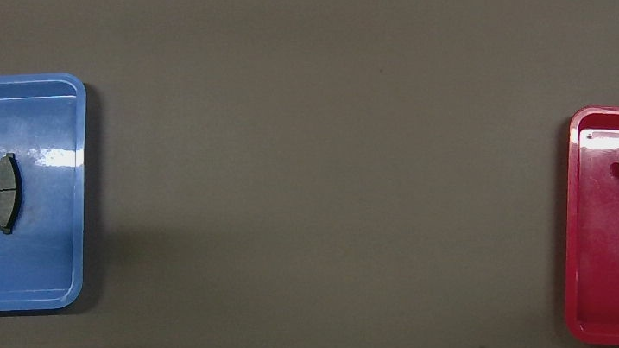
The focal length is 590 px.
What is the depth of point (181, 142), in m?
0.87
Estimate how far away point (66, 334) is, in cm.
83.6
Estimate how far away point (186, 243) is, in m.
0.85
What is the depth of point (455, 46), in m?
0.88
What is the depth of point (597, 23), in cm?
88.4
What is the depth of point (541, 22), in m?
0.89
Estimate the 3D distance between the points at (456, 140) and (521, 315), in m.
0.27
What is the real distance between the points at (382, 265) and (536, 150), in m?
0.28
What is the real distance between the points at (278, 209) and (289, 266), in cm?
8.4
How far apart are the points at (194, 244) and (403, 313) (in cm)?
31.5
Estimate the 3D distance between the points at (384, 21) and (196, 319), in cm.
51.5
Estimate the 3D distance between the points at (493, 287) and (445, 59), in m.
0.34
